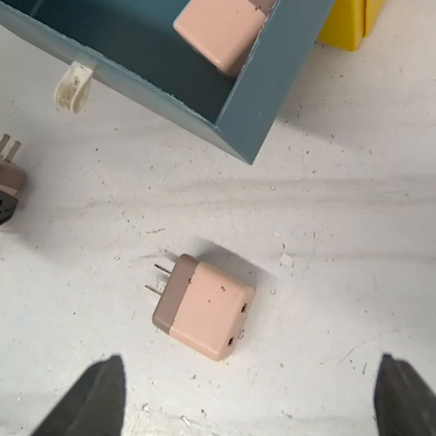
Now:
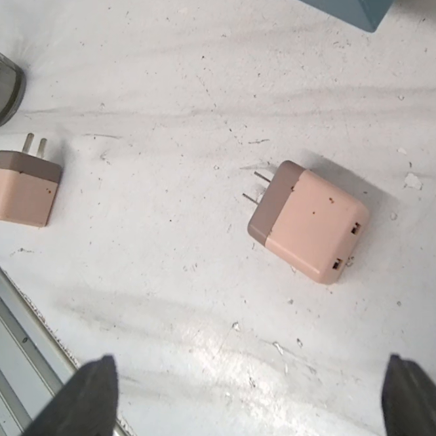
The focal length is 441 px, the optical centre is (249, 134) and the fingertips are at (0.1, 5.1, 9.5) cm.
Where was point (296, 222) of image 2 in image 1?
[195, 311]
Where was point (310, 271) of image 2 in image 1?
[209, 352]
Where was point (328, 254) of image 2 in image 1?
[223, 334]
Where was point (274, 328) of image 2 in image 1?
[180, 403]
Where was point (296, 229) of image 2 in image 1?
[195, 317]
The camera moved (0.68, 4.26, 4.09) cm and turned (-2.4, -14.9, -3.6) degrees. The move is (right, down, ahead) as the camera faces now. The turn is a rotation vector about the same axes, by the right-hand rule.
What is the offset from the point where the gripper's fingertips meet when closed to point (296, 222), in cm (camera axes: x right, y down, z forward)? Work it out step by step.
Same point in image 1: (195, 311)
Lens distortion: small, but non-square pixels can throw off triangulation
Depth by eye ≈ 21.0 cm
Right of the camera ≈ 2.2 cm
Down from the camera ≈ 3.9 cm
From the fingertips = (right, down, depth) − fingertips = (2.2, 3.9, 21.0) − (0.1, 5.1, 9.5) = (2.1, -1.2, 11.5) cm
Between the fingers? no
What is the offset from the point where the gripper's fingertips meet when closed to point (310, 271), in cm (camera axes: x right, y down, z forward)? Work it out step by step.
Same point in image 1: (209, 352)
Lens distortion: small, but non-square pixels can throw off triangulation
Depth by eye ≈ 20.2 cm
Right of the camera ≈ 2.8 cm
Down from the camera ≈ 5.9 cm
From the fingertips = (right, down, depth) − fingertips = (2.8, 5.9, 20.2) − (0.1, 5.1, 9.5) = (2.7, 0.8, 10.7) cm
Between the fingers? no
